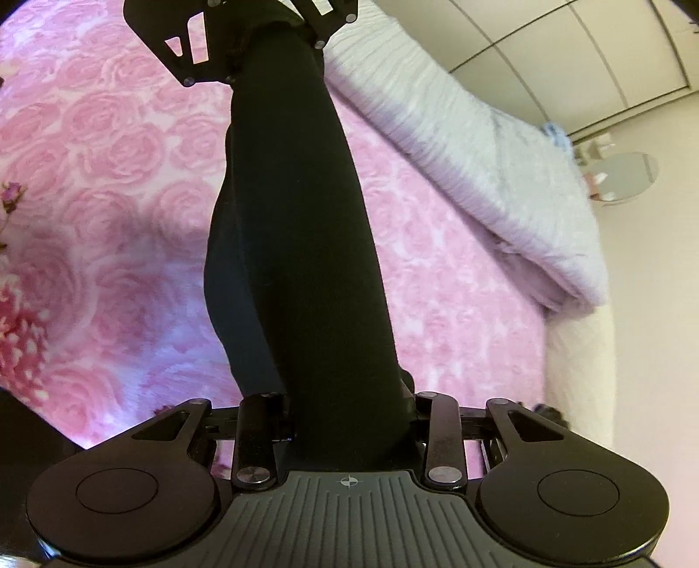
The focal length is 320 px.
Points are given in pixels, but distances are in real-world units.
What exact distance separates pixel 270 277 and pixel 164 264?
34.2 centimetres

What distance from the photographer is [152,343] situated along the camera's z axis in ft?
1.10

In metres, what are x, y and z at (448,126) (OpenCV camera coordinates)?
(0.302, -0.496, 0.772)

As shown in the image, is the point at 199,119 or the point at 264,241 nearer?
the point at 264,241

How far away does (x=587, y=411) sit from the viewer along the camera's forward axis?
821 millimetres

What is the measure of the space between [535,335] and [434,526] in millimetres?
1236

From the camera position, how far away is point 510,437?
66 mm

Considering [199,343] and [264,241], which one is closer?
[264,241]

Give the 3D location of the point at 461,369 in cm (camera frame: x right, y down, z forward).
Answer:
(27.5, 15.2, 69.2)

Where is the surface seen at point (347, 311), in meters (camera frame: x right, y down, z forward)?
(0.002, 0.002, 0.090)

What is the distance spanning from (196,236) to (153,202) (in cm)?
8.3

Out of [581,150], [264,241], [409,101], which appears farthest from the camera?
[581,150]

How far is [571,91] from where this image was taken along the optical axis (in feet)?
4.71

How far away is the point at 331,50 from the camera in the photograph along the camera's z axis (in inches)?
22.52

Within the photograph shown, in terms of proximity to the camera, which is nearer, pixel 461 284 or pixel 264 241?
pixel 264 241

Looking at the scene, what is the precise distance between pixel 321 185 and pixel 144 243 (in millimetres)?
361

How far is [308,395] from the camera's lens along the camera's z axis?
8.7 cm

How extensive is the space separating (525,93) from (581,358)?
6.025ft

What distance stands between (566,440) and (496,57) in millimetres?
2364

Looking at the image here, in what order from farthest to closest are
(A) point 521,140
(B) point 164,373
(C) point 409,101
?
(A) point 521,140
(C) point 409,101
(B) point 164,373

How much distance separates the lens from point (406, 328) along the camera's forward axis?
0.62m

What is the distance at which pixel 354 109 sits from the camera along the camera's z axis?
2.308 feet

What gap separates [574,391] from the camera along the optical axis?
0.90 m
